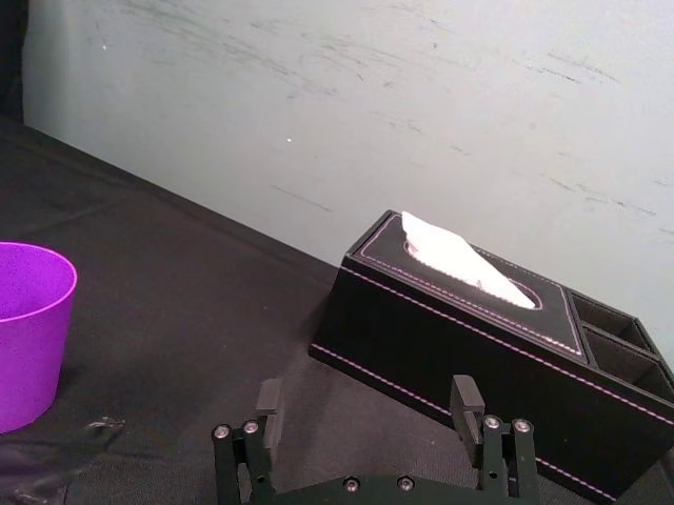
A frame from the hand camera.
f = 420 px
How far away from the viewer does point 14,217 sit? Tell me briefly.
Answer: Along the camera's viewing axis, point 14,217 is 36.0 centimetres out.
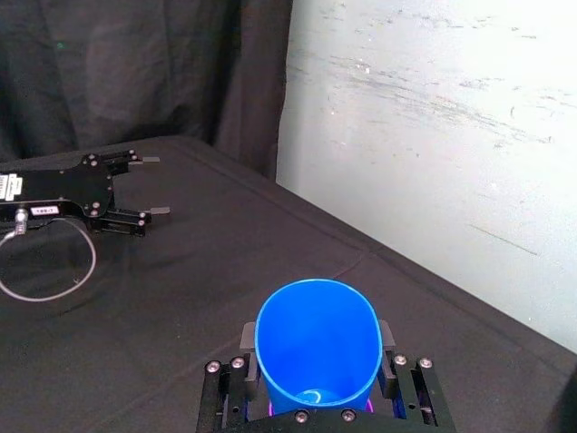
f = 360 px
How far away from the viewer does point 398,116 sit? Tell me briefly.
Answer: Along the camera's viewing axis, point 398,116 is 72.8 centimetres out.
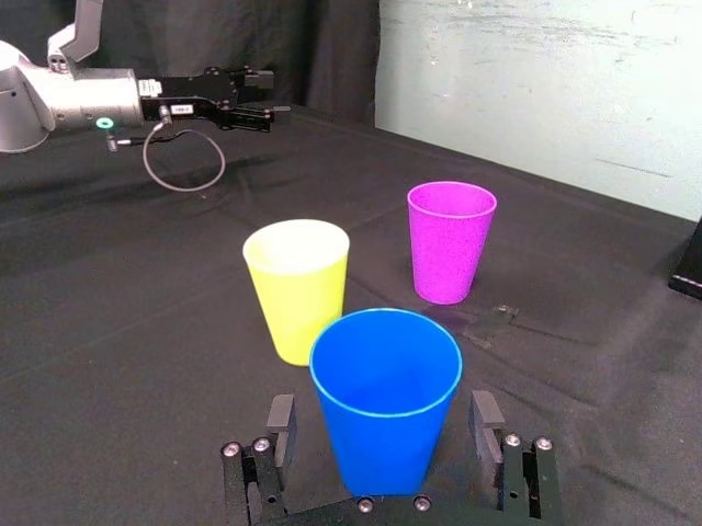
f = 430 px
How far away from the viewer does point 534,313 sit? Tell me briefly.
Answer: Along the camera's viewing axis, point 534,313 is 32.8 centimetres out.
